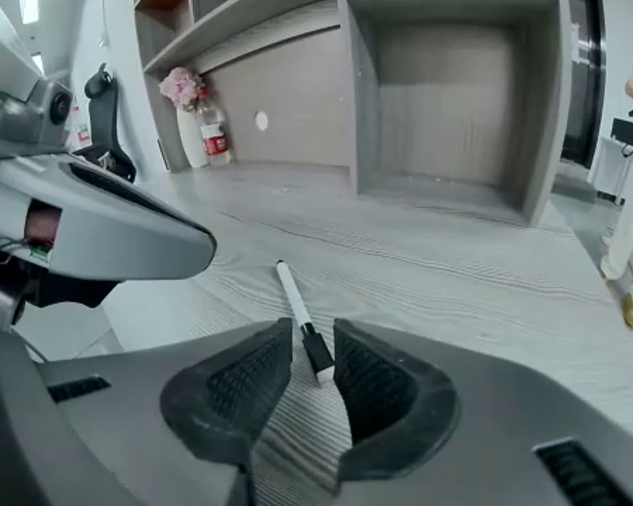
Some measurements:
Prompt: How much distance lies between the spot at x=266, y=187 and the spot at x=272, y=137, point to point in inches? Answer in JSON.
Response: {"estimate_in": 7.8}

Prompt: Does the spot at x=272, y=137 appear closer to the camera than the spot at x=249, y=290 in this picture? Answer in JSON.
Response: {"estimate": false}

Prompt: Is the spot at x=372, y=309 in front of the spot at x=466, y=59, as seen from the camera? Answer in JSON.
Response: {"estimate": true}

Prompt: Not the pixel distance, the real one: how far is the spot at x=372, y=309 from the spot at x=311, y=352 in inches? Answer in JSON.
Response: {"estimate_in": 2.1}

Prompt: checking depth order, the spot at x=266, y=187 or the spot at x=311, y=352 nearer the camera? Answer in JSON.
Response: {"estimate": "spot at x=311, y=352"}

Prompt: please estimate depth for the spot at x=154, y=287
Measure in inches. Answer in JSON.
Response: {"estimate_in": 7.4}

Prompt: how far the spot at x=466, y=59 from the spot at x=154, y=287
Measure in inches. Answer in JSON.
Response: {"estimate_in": 20.3}

